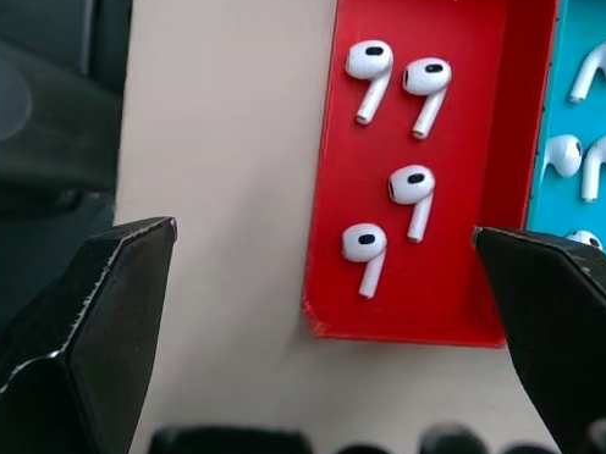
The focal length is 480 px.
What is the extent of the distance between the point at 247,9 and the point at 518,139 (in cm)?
11.5

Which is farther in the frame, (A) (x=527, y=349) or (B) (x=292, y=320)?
(B) (x=292, y=320)

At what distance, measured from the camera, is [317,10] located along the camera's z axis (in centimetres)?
18.5

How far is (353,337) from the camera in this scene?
171 mm

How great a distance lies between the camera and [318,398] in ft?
0.655

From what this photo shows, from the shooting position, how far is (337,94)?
7.40 inches

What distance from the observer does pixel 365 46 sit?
17.8cm

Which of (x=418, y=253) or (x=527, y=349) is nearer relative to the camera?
(x=527, y=349)

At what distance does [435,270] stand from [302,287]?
55 mm

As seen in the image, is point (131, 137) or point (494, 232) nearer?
point (494, 232)

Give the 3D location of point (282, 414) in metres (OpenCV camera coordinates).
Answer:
(-0.008, 0.076, 0.199)

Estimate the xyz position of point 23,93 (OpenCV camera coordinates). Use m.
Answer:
(-0.179, -0.086, 0.300)

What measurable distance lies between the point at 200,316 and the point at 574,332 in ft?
0.478

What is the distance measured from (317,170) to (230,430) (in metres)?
0.150

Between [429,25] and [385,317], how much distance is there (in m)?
0.118

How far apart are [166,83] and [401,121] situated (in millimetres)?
93

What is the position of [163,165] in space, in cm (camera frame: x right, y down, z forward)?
(-5.4, -2.4, 18.4)

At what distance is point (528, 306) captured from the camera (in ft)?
0.277

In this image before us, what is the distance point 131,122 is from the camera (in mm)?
181

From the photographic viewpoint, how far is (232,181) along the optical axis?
188 mm

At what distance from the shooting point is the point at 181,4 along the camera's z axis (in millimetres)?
178
